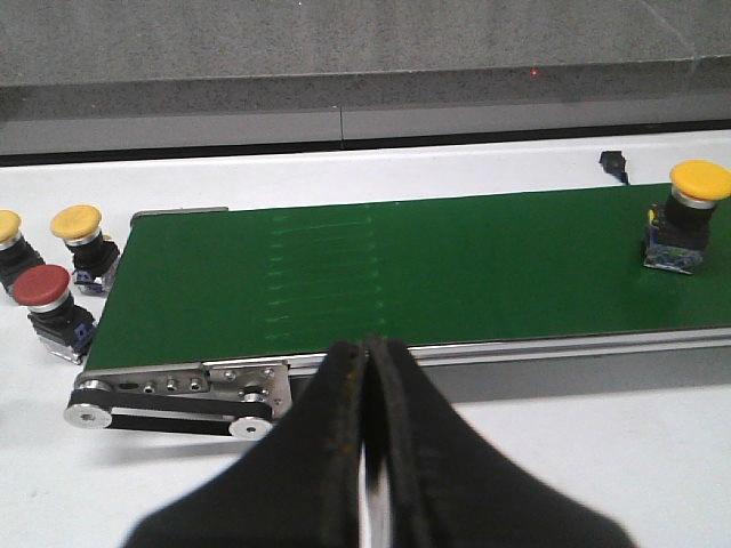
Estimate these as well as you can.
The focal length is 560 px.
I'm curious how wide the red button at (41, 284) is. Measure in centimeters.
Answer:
3.6 cm.
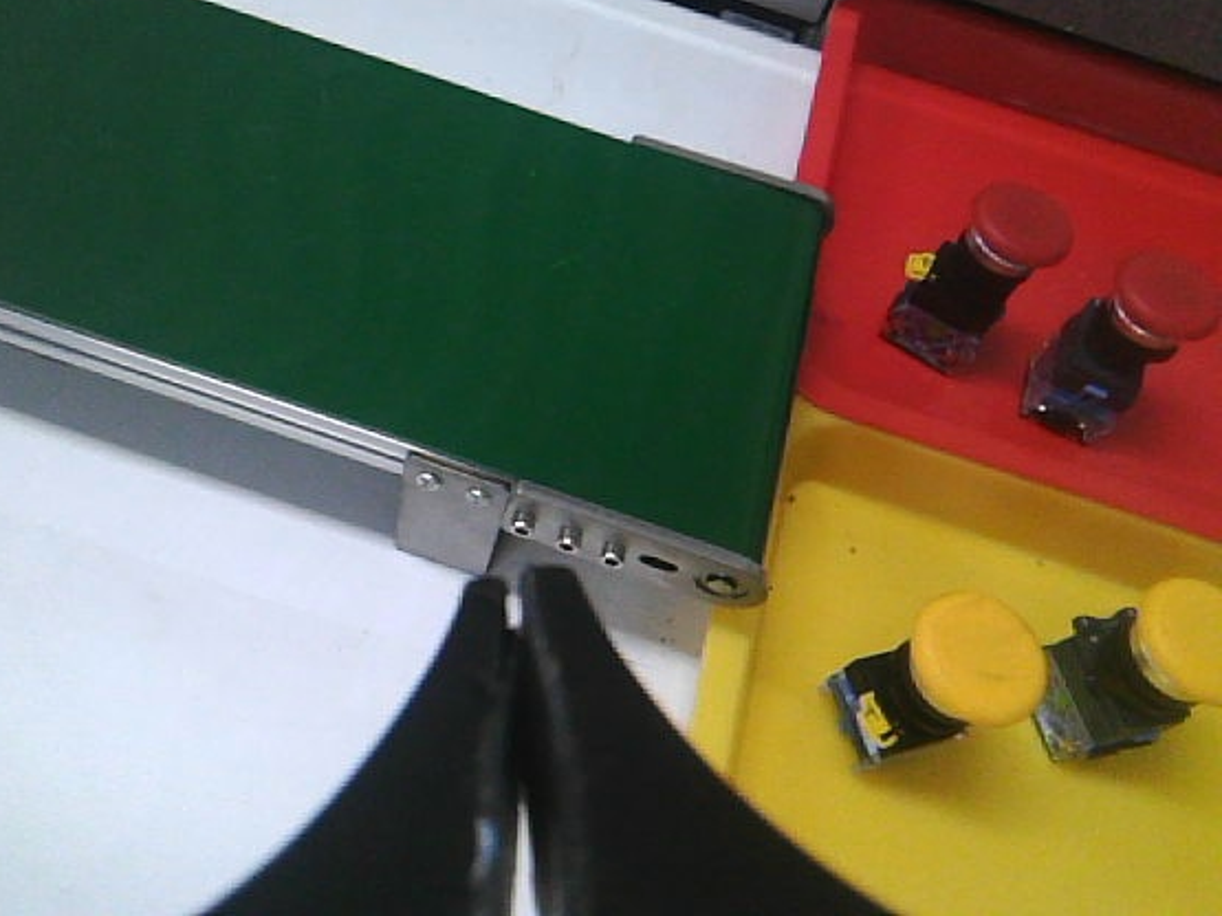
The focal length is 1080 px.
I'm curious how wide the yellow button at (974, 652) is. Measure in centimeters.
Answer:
3.7 cm.
